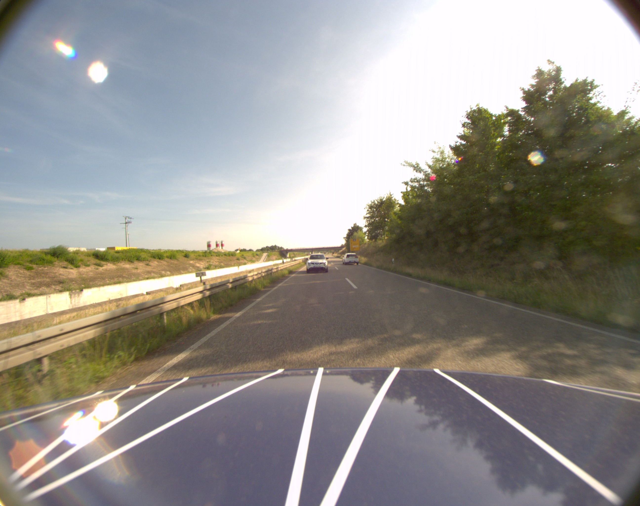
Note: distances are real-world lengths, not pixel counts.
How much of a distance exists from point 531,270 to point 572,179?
406 centimetres

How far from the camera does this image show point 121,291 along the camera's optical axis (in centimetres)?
3427

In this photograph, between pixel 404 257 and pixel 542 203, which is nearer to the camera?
pixel 542 203

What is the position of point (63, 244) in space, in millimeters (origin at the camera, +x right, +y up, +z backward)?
(-50073, 2053, -43654)

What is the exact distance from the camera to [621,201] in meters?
8.14

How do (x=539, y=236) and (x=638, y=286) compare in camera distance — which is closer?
(x=638, y=286)

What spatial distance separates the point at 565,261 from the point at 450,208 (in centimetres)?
591

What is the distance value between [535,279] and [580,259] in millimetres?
1550

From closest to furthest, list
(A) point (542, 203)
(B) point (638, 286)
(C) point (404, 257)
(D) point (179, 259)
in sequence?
(B) point (638, 286) → (A) point (542, 203) → (C) point (404, 257) → (D) point (179, 259)

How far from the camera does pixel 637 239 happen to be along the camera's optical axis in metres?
7.05

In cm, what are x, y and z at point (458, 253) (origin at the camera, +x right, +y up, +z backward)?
(1004, 12, -1648)

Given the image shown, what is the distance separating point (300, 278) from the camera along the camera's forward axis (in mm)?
15652

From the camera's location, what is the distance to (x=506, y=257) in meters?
11.5

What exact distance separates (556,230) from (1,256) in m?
62.7

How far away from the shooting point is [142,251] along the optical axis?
63.4 metres

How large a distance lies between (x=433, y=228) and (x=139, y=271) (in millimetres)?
61729

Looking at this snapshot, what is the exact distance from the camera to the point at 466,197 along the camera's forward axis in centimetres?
1480

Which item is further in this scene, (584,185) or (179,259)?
(179,259)

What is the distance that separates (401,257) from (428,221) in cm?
931

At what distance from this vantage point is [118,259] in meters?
52.0

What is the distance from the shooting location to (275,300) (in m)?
8.40

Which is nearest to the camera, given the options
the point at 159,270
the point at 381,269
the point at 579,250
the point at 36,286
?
the point at 579,250

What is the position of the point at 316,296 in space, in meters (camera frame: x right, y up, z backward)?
(-0.19, -1.61, -8.89)
